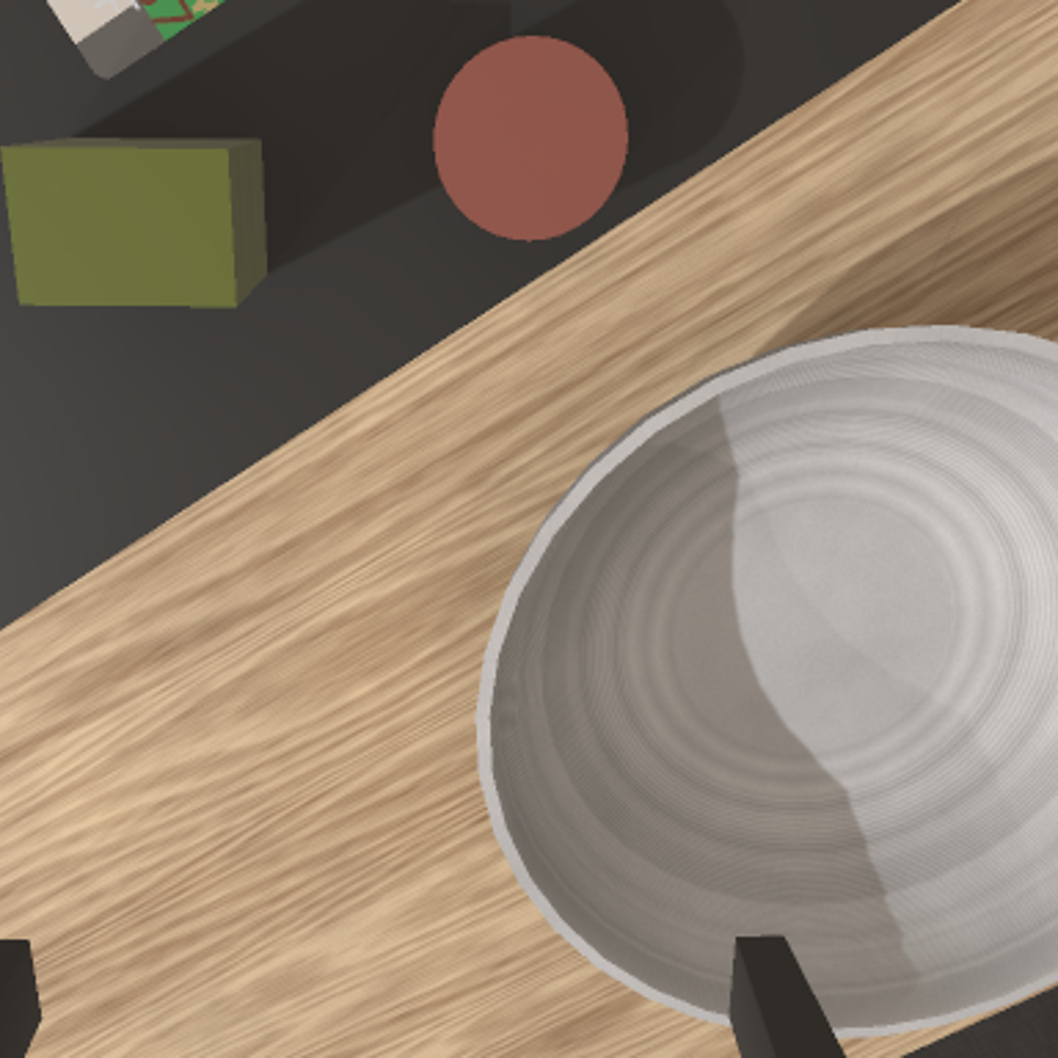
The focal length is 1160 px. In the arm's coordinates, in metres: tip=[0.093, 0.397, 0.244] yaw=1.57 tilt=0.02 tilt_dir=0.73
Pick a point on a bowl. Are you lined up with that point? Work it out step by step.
Bowl: at (844, 679)
Spot straight below the gripper: (414, 519)
Offset right in the picture ~ 0.109 m
Offset up in the picture ~ -0.044 m
Picture right, in the arm's axes = (cos(yaw), sin(yaw)) = (cos(1.57), sin(1.57)) = (0.001, 1.000)
Picture up, in the arm's axes = (-sin(yaw), cos(yaw)) = (-1.000, 0.001)
Move = offset right * picture right + offset up * picture up = 0.109 * (0.001, 1.000) + (-0.044) * (-1.000, 0.001) = (0.044, 0.109) m
Goal = tip + move = (0.093, 0.397) + (0.044, 0.109) = (0.137, 0.506) m
Length of the move = sqrt(0.044**2 + 0.109**2) = 0.118 m
Lined up (within 0.02 m)? 0.118 >= 0.02, so no
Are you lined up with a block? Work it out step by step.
Block: at (136, 221)
Spot straight below the gripper: (414, 519)
Offset right in the picture ~ -0.050 m
Offset up in the picture ~ 0.076 m
Picture right, in the arm's axes = (cos(yaw), sin(yaw)) = (cos(1.57), sin(1.57)) = (0.001, 1.000)
Picture up, in the arm's axes = (-sin(yaw), cos(yaw)) = (-1.000, 0.001)
Move = offset right * picture right + offset up * picture up = -0.050 * (0.001, 1.000) + 0.076 * (-1.000, 0.001) = (-0.076, -0.050) m
Goal = tip + move = (0.093, 0.397) + (-0.076, -0.050) = (0.017, 0.347) m
Length of the move = sqrt((-0.076)**2 + (-0.050)**2) = 0.091 m
Lined up (within 0.02 m)? 0.091 >= 0.02, so no
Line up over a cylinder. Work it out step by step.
Cylinder: at (530, 139)
Spot straight below the gripper: (414, 519)
Offset right in the picture ~ 0.026 m
Offset up in the picture ~ 0.089 m
Picture right, in the arm's axes = (cos(yaw), sin(yaw)) = (cos(1.57), sin(1.57)) = (0.001, 1.000)
Picture up, in the arm's axes = (-sin(yaw), cos(yaw)) = (-1.000, 0.001)
Move = offset right * picture right + offset up * picture up = 0.026 * (0.001, 1.000) + 0.089 * (-1.000, 0.001) = (-0.089, 0.026) m
Goal = tip + move = (0.093, 0.397) + (-0.089, 0.026) = (0.004, 0.423) m
Length of the move = sqrt((-0.089)**2 + 0.026**2) = 0.093 m
Lined up before the move (within 0.02 m)? 0.093 >= 0.02, so no
